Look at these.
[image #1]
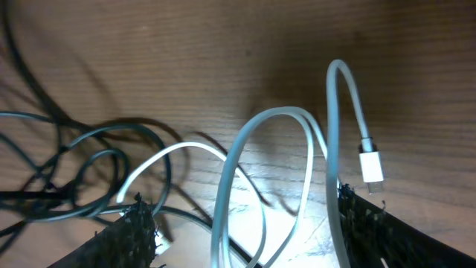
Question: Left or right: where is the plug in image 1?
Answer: right

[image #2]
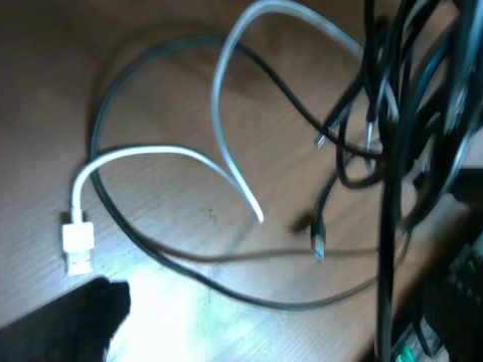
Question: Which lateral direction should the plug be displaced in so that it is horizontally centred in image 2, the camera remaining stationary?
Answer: right

